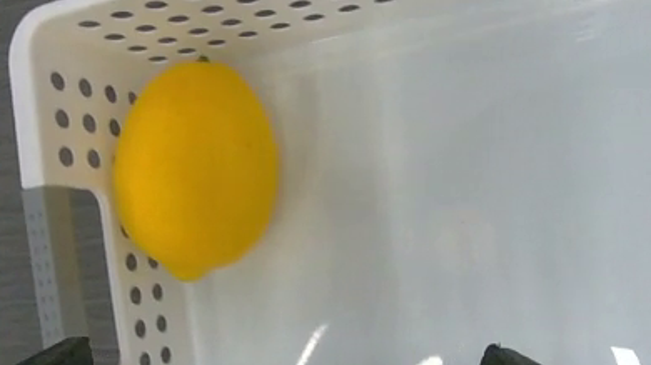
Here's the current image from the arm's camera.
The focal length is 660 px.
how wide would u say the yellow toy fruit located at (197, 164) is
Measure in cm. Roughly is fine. My estimate is 7 centimeters.
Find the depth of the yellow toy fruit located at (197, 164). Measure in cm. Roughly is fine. The depth is 24 centimeters.
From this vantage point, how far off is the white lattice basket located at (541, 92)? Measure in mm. Maybe 256 millimeters.
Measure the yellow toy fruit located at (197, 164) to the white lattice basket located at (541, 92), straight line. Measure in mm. Best guess: 137 millimeters.
